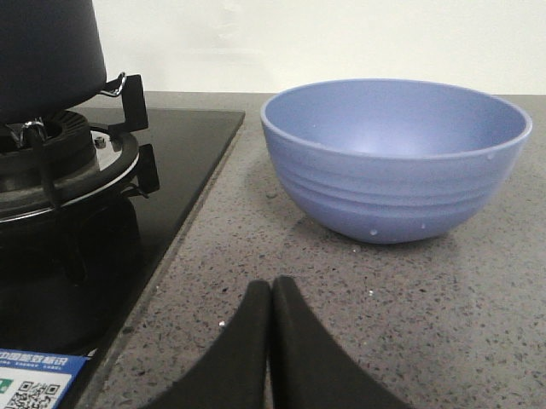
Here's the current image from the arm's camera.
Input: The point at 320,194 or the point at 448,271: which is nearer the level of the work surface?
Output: The point at 448,271 is lower.
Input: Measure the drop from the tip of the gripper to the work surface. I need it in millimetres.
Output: The tips are 63 mm up.
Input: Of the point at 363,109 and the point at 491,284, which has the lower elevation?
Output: The point at 491,284 is lower.
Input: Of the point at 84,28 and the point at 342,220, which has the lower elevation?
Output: The point at 342,220 is lower.
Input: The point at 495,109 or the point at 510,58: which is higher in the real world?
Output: It's the point at 495,109.
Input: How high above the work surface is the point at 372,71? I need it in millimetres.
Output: It's 22 mm up.
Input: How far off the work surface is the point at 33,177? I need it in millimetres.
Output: Its height is 22 mm.
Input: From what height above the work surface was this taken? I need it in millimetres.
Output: It's 147 mm up.
